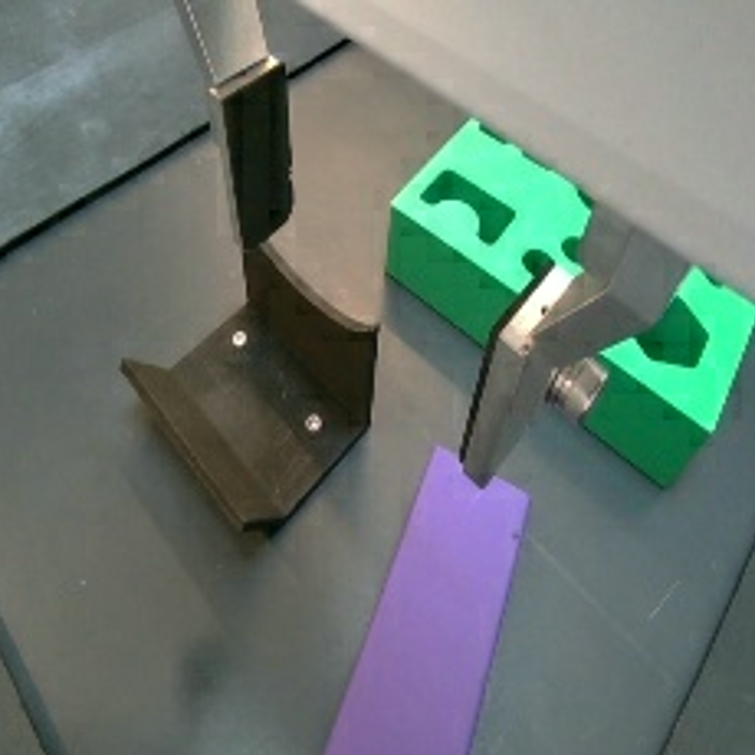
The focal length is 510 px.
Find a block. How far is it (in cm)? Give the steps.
Position in the image: (395, 753)
Endpoints: (372, 630), (487, 669)
Apparent size = sqrt((487 - 372)^2 + (669 - 630)^2) = 121 px
Real size: about 5.6 cm
Depth = focal length * real size / apparent size = 510 * 5.6 / 121 = 23.6 cm
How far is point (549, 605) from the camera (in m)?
0.292
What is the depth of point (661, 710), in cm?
26.8
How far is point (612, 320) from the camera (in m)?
0.096
